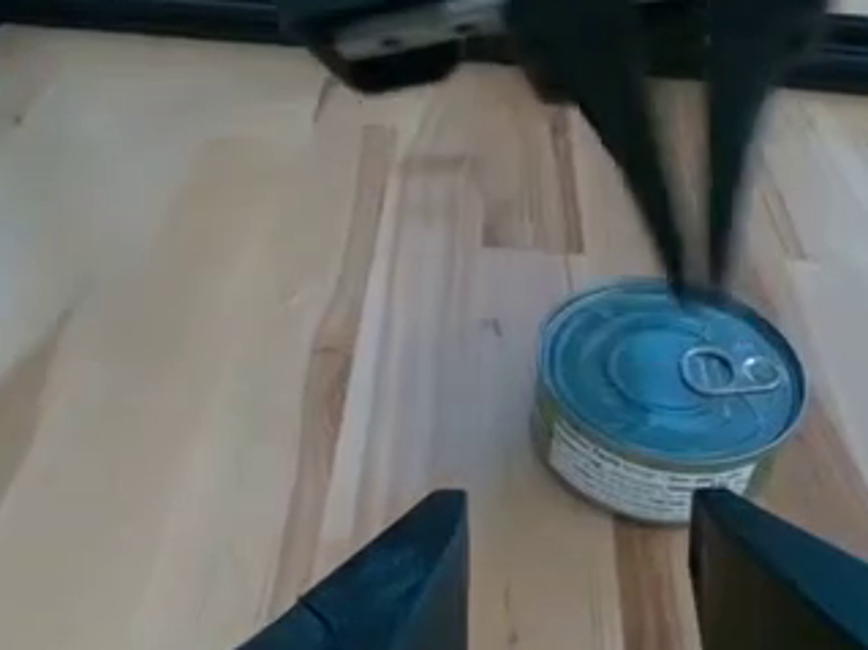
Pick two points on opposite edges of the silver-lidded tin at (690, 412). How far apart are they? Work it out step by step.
Real size ~ 7.4 cm
Opposite edges: (538, 369), (784, 439)
Size in pixels = sqrt((784 - 538)**2 + (439 - 369)**2) = 256 px
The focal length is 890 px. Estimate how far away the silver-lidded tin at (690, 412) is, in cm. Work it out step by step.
Depth = focal length * real size / size in pixels = 890 * 7.4 / 256 = 25.7 cm
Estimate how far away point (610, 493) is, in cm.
26.5
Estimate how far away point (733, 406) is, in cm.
26.1
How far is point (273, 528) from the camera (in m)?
0.26
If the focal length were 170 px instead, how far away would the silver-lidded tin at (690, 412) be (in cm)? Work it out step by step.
Depth = focal length * real size / size in pixels = 170 * 7.4 / 256 = 4.9 cm
